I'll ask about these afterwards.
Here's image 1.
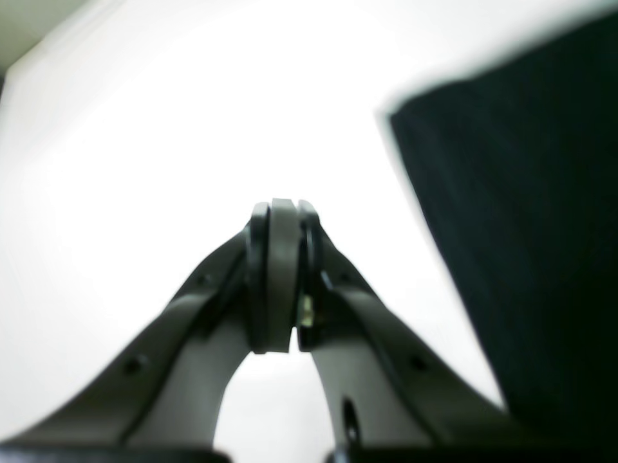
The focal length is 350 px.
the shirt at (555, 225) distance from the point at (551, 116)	2.7 inches
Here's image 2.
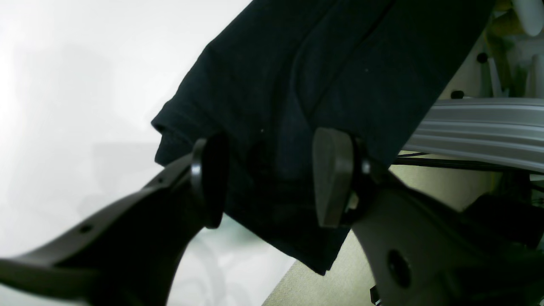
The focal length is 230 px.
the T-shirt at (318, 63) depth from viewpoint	7.7 inches
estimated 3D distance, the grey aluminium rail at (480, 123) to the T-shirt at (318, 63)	8.8 inches
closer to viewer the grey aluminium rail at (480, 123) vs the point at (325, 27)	the point at (325, 27)
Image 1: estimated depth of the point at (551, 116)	8.4 inches
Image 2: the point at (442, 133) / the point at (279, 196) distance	10.0 inches
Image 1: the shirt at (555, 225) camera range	7.7 inches
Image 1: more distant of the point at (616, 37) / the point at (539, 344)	the point at (616, 37)
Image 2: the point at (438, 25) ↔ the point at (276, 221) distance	10.5 inches
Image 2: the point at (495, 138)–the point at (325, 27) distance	9.3 inches
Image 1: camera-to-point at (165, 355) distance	2.4 inches
